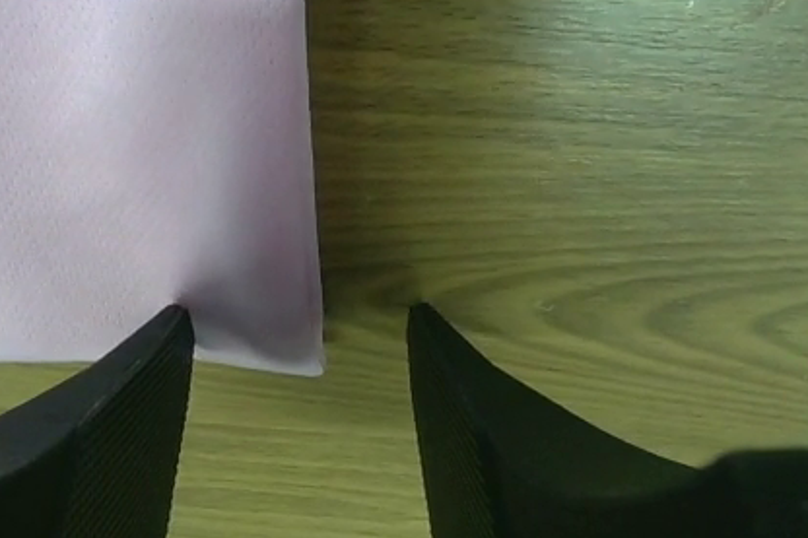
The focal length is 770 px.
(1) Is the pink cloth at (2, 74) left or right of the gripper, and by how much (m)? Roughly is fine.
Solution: 0.05 m to the left
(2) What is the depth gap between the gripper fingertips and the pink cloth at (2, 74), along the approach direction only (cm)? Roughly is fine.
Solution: 2 cm
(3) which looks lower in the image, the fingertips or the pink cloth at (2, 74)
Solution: the fingertips
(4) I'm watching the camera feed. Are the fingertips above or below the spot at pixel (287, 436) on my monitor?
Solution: above
